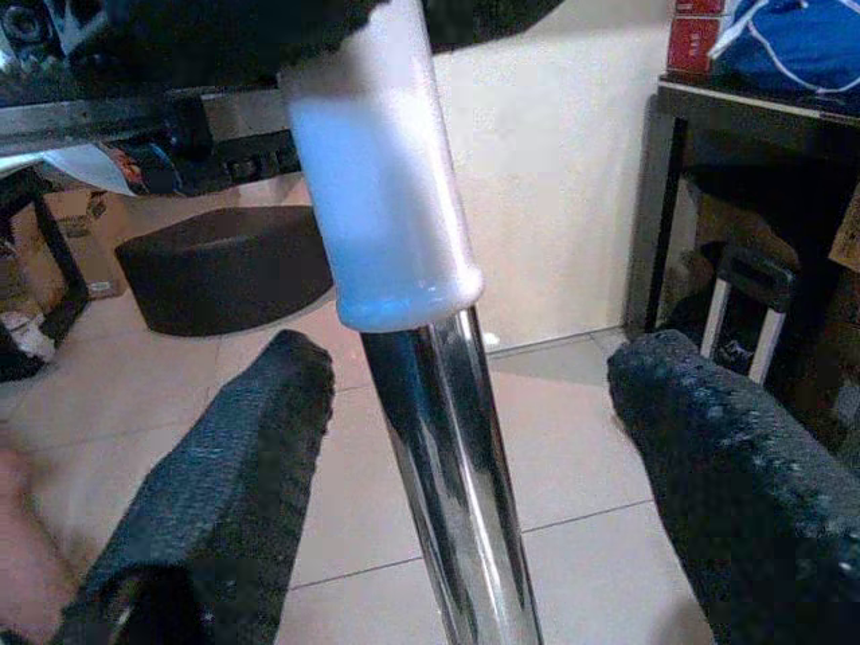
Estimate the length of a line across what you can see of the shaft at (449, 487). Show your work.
Physical size ~ 2.2 cm
Opposite edges: (408, 496), (508, 476)
Apparent size = sqrt((508 - 408)**2 + (496 - 476)**2) = 102 px
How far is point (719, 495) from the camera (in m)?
0.069
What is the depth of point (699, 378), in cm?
8.1
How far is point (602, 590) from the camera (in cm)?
87.0
